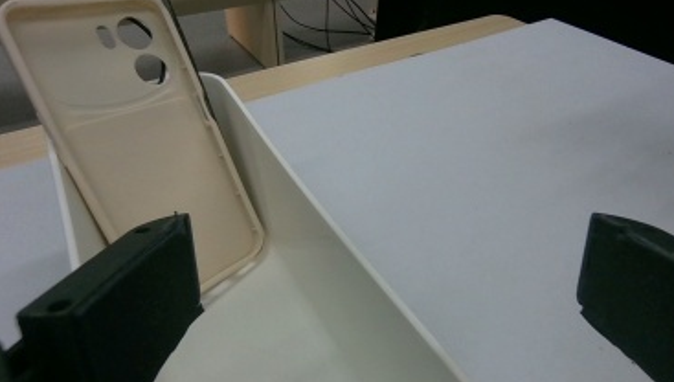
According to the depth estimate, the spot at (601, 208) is 30.9 centimeters from the camera.
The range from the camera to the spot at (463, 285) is 25.4 centimeters.
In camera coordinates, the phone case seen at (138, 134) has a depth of 22.9 centimeters.
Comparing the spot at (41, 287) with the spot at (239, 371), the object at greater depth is the spot at (41, 287).
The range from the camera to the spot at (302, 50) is 200.7 centimeters.
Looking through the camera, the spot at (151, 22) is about 23.5 centimeters away.
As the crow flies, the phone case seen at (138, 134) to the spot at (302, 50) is 190.0 centimeters.
